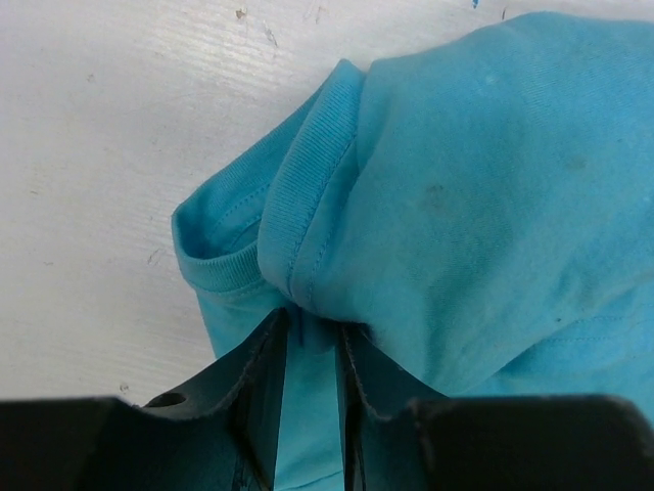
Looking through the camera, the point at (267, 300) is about 14.4cm away.
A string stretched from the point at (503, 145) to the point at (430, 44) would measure 4.5cm.
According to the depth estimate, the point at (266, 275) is 13.1cm from the camera.
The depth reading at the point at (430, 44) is 13.4cm.
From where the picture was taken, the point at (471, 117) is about 11.8cm away.
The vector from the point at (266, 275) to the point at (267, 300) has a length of 1.6cm.
